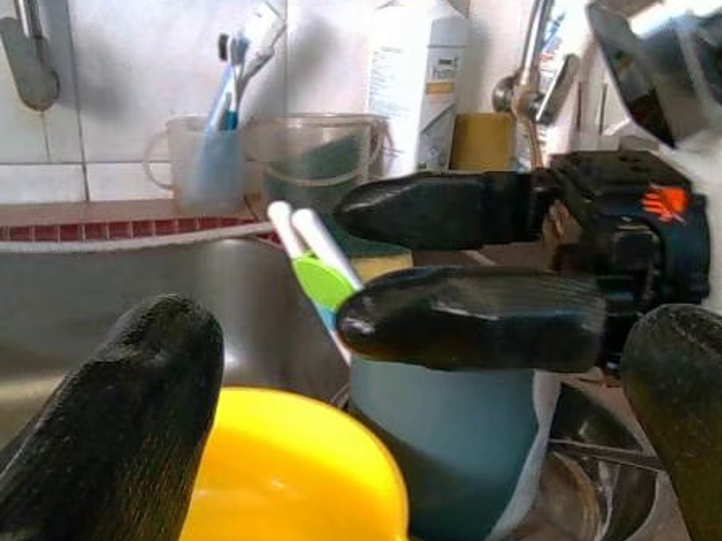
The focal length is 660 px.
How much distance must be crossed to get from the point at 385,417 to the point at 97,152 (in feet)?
1.579

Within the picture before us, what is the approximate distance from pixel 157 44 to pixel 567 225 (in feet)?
1.609

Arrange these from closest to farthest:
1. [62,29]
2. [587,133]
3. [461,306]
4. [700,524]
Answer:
[700,524] → [461,306] → [62,29] → [587,133]

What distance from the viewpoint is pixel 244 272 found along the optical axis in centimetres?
58.5

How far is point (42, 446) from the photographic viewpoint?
6.2 cm

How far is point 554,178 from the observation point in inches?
8.75

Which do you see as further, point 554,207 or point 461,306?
point 554,207

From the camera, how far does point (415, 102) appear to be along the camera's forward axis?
1.949ft

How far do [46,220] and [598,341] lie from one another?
52.3cm

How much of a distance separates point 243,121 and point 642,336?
0.584 m

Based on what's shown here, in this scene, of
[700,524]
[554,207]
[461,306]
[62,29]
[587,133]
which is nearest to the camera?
[700,524]

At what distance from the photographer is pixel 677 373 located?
87 mm

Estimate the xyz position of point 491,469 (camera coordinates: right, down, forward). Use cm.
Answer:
(4.5, 6.8, 22.0)

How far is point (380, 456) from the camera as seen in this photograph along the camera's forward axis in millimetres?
220

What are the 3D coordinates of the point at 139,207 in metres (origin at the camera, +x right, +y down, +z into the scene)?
(-0.204, -0.058, 0.611)

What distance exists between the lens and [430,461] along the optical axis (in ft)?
0.735

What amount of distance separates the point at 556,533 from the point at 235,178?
426 millimetres

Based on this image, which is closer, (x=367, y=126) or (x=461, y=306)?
(x=461, y=306)

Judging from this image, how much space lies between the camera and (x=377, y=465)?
219 millimetres

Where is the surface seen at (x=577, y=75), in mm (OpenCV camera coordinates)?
(222, -200, 665)

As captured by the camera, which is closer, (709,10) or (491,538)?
(709,10)

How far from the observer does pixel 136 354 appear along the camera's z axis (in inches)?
3.10

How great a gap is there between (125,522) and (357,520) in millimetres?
161
